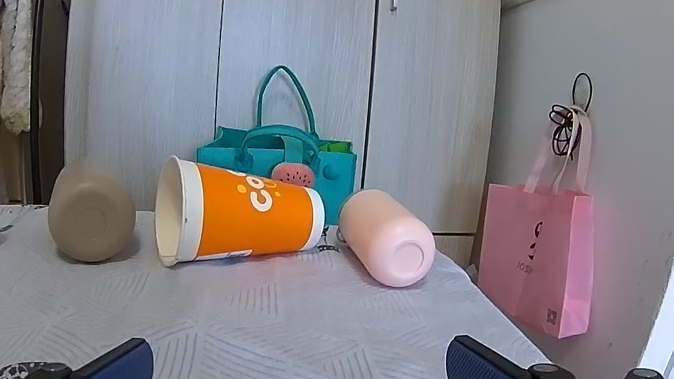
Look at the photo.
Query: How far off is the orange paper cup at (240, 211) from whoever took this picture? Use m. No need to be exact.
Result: 0.35m
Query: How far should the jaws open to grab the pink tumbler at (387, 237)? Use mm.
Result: 56mm
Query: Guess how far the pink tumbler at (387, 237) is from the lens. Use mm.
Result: 342mm
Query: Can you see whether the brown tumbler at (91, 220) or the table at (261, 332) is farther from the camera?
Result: the brown tumbler
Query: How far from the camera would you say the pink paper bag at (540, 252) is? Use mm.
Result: 779mm
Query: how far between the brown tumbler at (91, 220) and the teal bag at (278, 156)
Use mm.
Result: 518mm
